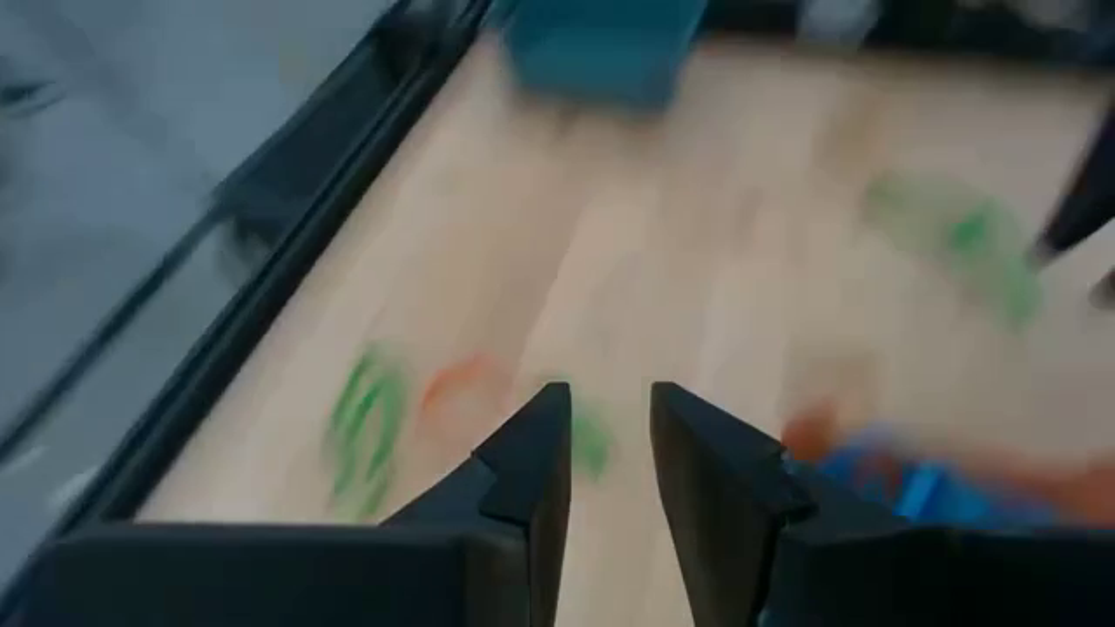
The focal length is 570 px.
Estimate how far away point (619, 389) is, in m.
0.303
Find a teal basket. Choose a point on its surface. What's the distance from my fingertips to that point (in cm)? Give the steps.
Where the fingertips would meet: pixel (614, 417), depth ≈ 11.0 cm
Teal basket: pixel (598, 51), depth ≈ 42.4 cm
Ahead = object depth - fingertip depth = 42.4 - 11.0 = 31.4 cm
Right of the fingertips ≈ 1.7 cm
Down from the fingertips ≈ -22.1 cm
Total distance = sqrt(ahead^2 + right^2 + down^2) = sqrt(31.4^2 + 1.7^2 + (-22.1)^2) = 38.4 cm
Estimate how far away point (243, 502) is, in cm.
28.4
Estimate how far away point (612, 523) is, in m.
0.264
